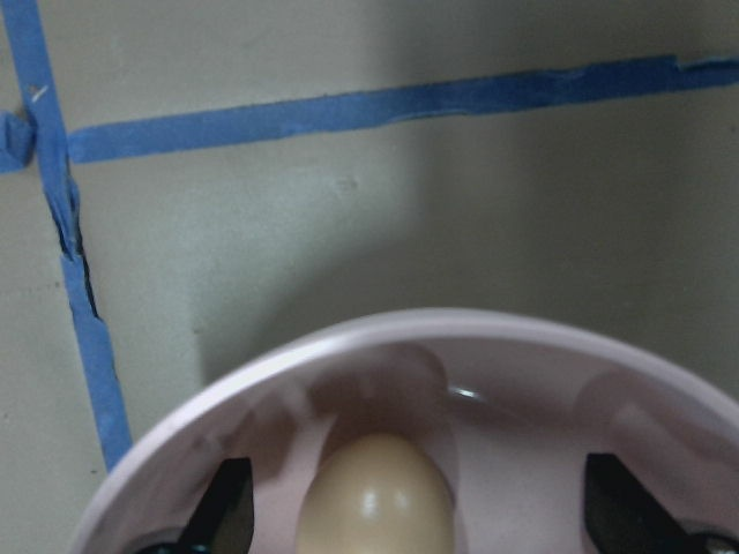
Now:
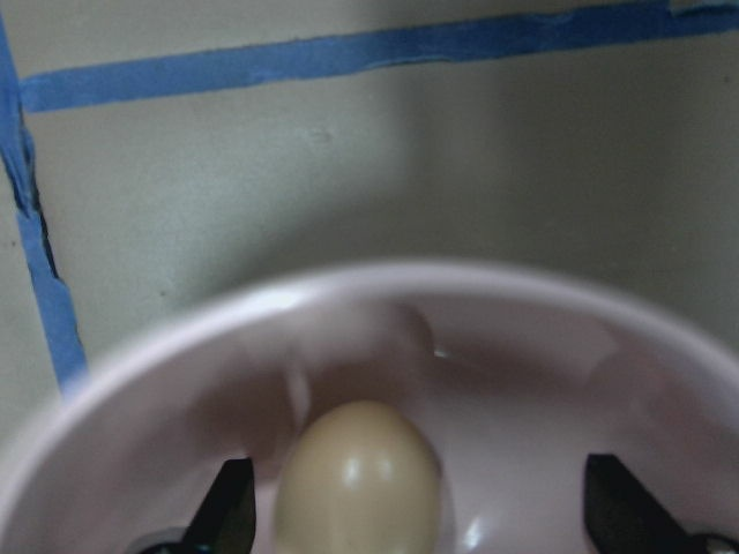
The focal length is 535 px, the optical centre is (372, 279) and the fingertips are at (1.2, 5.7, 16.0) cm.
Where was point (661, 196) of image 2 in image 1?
[671, 239]
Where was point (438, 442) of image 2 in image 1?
[451, 472]
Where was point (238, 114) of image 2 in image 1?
[270, 164]
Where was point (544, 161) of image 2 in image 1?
[558, 205]
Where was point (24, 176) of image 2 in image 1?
[69, 222]
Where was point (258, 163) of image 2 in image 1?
[288, 209]
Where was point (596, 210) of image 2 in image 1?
[609, 252]
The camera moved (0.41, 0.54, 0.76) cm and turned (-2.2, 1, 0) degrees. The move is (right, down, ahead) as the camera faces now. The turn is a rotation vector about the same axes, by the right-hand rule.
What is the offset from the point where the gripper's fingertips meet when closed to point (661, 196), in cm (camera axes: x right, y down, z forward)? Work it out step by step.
Same point in image 1: (671, 239)
Lens distortion: small
With the camera's turn undone = (671, 239) rotated by (2.2, -1, 0) degrees = (660, 219)
Shift in y = 219 - 196 = 23 px
Pixels from centre = 219 - 279 = -60 px
Depth = (focal length * move down - pixels from centre * move ahead) / shift = (535 * 0.54 - (-60) * 0.76) / 23 = (288.9 - (-45.6)) / 23 = 334.5 / 23 = 14.5 cm
Right of the camera = (x - centre x) * depth / focal length = (661 - 372) * 14.5 / 535 = 7.8 cm
Down from the camera = (y - centre y) * depth / focal length = (196 - 279) * 14.5 / 535 = -2.2 cm
Offset = (right, down, depth) - fingertips = (7.8, -2.2, 14.5) - (1.2, 5.7, 16.0) = (6.6, -7.9, -1.5) cm
Would closing now pinch that exact spot? no
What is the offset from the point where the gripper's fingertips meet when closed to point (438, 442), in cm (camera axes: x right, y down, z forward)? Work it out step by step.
Same point in image 1: (451, 472)
Lens distortion: small
With the camera's turn undone = (451, 472) rotated by (2.2, -1, 0) degrees = (441, 449)
Shift in y = 449 - 442 = 7 px, too small to triangulate
Estimated depth ≈ 15.7 cm
Right of the camera = (x - centre x) * depth / focal length = (438 - 372) * 15.7 / 535 = 1.9 cm
Down from the camera = (y - centre y) * depth / focal length = (442 - 279) * 15.7 / 535 = 4.8 cm
Offset = (right, down, depth) - fingertips = (1.9, 4.8, 15.7) - (1.2, 5.7, 16.0) = (0.7, -0.9, -0.3) cm
Would closing now pinch that exact spot? yes
